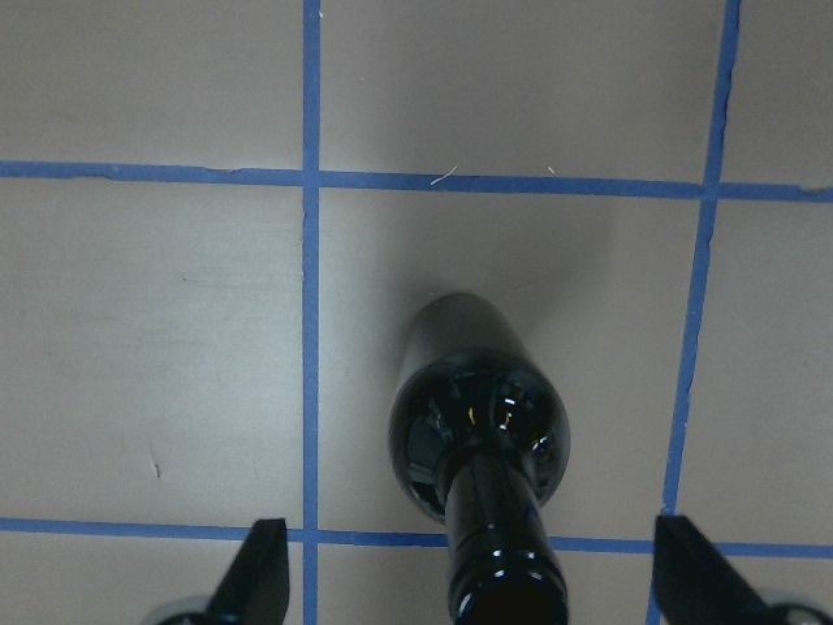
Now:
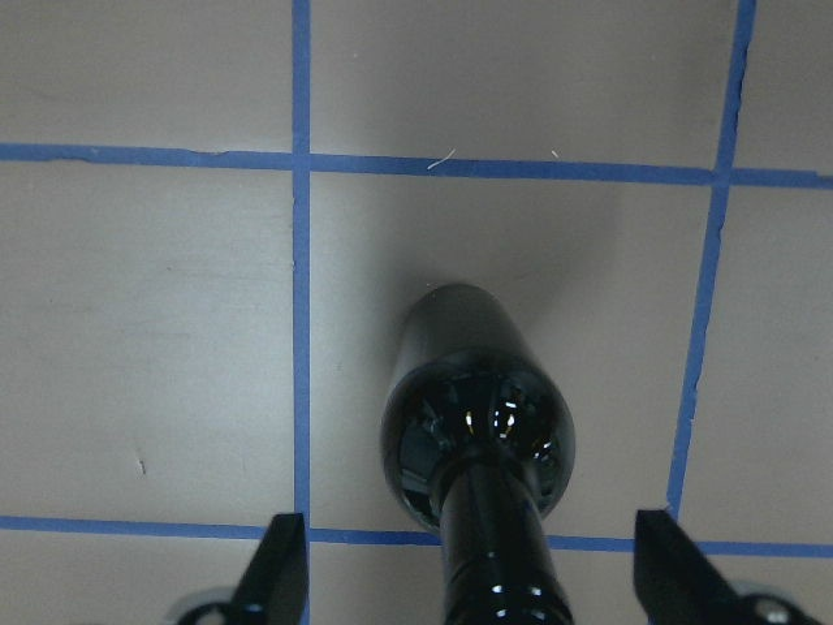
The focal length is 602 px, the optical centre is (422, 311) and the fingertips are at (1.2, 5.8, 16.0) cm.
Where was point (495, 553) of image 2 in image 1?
[495, 525]
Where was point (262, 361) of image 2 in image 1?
[272, 367]
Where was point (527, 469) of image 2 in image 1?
[525, 458]
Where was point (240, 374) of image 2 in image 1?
[251, 380]
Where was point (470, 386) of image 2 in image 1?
[472, 383]
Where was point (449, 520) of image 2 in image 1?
[453, 502]
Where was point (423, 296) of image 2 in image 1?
[427, 304]
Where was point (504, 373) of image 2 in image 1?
[504, 372]
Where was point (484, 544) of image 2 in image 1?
[485, 519]
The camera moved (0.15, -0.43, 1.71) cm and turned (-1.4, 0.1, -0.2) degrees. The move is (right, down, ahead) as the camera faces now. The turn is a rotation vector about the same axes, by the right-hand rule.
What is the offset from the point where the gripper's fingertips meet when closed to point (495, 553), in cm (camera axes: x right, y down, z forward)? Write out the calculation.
Same point in image 1: (495, 525)
Lens distortion: small
With the camera's turn undone = (495, 525) rotated by (1.4, -0.1, 0.2) degrees = (493, 509)
Parallax in y = 509 - 553 = -44 px
Pixels from centre = 509 - 311 = 198 px
Depth = (focal length * move down - pixels from centre * move ahead) / parallax = (602 * (-0.43) - 198 * 1.71) / (-44) = (-258.86 - 338.58) / (-44) = -597.44 / (-44) = 13.6 cm
Right of the camera = (x - centre x) * depth / focal length = (495 - 422) * 13.6 / 602 = 1.6 cm
Down from the camera = (y - centre y) * depth / focal length = (553 - 311) * 13.6 / 602 = 5.5 cm
From the fingertips = (right, down, depth) - fingertips = (1.6, 5.5, 13.6) - (1.2, 5.8, 16.0) = (0.4, -0.3, -2.4) cm
Between the fingers? yes
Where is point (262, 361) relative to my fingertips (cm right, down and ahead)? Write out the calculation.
Same point in image 1: (272, 367)
Lens distortion: small
With the camera's turn undone = (272, 367) rotated by (1.4, -0.1, 0.2) degrees = (271, 352)
Parallax in x = 271 - 262 = 9 px, too small to triangulate
Estimated depth: about 37.0 cm
Right of the camera = (x - centre x) * depth / focal length = (262 - 422) * 37.0 / 602 = -9.8 cm
Down from the camera = (y - centre y) * depth / focal length = (361 - 311) * 37.0 / 602 = 3.1 cm
From the fingertips = (right, down, depth) - fingertips = (-9.8, 3.1, 37.0) - (1.2, 5.8, 16.0) = (-11.0, -2.7, 21.0) cm
Between the fingers? no
